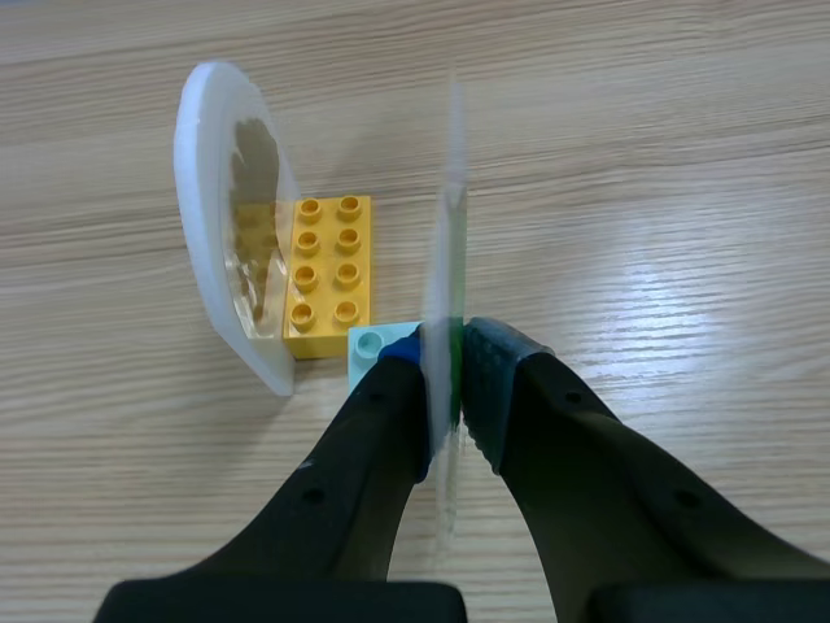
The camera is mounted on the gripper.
distance from the yellow brick near (326, 275) to the brown leaf card near (244, 195) (inches): 2.0
the yellow brick span across (inches): 1.2
the yellow brick length (inches): 2.6
depth of the yellow brick (inches): 7.6
the brown leaf card z distance from camera (inches): 5.8
